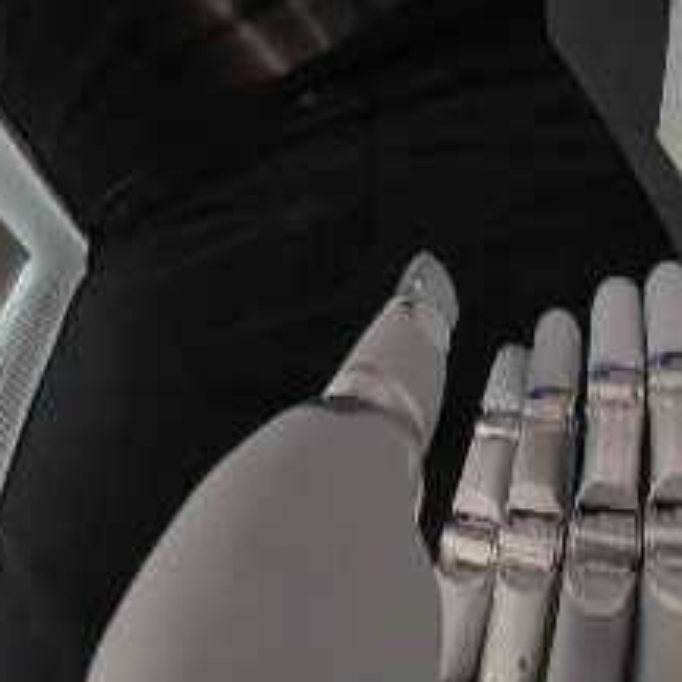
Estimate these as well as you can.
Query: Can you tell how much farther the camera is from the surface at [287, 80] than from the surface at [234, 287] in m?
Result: Roughly 0.21 m.
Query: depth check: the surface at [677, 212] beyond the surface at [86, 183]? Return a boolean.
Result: False
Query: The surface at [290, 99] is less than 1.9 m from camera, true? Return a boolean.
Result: True
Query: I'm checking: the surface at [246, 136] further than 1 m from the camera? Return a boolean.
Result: True
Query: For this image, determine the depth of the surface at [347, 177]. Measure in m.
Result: Roughly 1.13 m.
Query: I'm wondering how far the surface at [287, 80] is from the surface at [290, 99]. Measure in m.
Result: Roughly 0.05 m.
